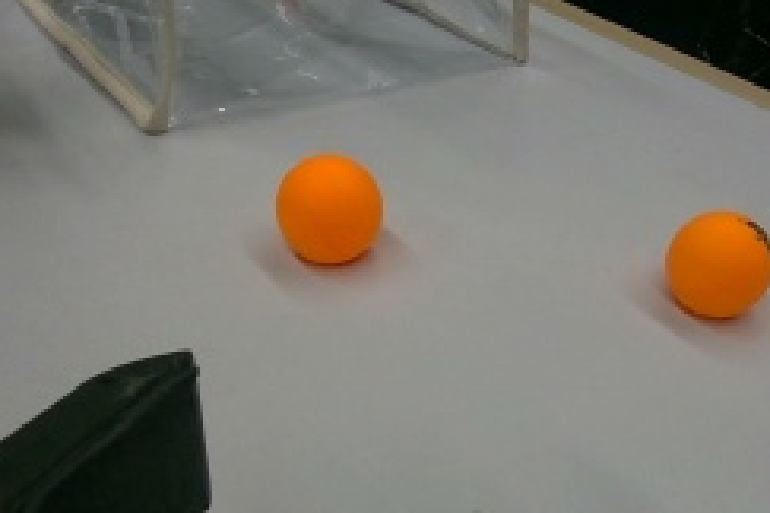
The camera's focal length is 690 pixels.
**Question:** The orange ball located at (331, 201) — how wide is it in reality?
a. 2.6 centimeters
b. 3.8 centimeters
**Answer:** b

